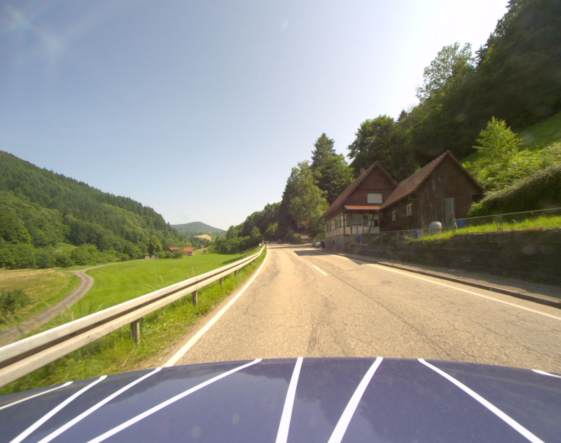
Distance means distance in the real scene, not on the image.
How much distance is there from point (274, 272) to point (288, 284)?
3.61m

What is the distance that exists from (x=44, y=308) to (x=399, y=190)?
5355cm

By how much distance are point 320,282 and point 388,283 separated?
2496mm

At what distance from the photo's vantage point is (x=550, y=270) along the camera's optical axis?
5.59 m

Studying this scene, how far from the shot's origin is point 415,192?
42.7 ft

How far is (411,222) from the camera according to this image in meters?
14.7

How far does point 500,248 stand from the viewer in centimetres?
712

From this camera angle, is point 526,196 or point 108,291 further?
point 108,291

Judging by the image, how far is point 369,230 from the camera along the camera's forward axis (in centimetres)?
2257

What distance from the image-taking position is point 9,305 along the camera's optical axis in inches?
1315

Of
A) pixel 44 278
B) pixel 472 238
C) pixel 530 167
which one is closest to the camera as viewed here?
pixel 472 238

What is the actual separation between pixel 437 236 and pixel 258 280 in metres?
8.39

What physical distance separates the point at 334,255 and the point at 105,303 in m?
39.6

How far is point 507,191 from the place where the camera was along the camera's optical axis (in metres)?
11.3

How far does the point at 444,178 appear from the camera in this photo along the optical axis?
44.6 feet

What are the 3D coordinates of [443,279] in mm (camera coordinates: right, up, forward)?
(5871, -2059, 7774)

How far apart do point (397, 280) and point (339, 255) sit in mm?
12389

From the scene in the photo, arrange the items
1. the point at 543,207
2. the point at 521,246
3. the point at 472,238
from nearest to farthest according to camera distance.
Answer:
the point at 521,246 → the point at 472,238 → the point at 543,207

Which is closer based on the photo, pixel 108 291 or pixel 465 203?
pixel 465 203

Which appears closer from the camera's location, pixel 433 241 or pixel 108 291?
pixel 433 241

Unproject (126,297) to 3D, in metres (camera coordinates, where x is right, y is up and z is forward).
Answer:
(-26.50, -13.38, 42.76)

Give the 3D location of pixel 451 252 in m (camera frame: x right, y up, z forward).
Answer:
(7.24, -1.28, 9.20)

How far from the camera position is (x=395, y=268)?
35.9 ft
